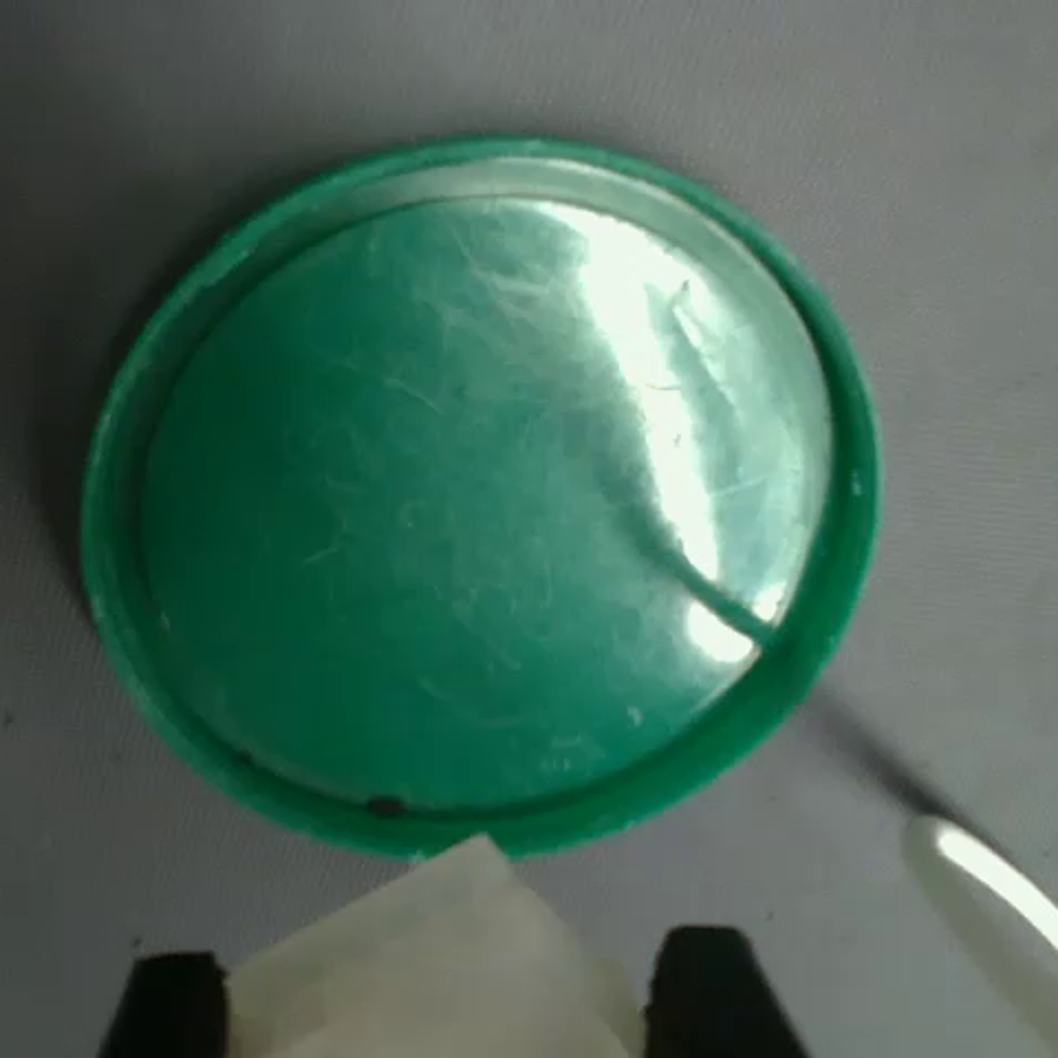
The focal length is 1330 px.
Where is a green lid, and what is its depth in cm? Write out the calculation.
Location: (481, 486)
Opposite edges: (84, 497), (880, 497)
Size in pixels = 880 − 84 = 796 px
Physical size ≈ 9.1 cm
Depth = focal length × physical size / size in pixels = 1330 × 9.1 / 796 = 15.2 cm
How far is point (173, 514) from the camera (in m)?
0.153
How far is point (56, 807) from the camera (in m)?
0.170
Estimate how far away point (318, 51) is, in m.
0.135
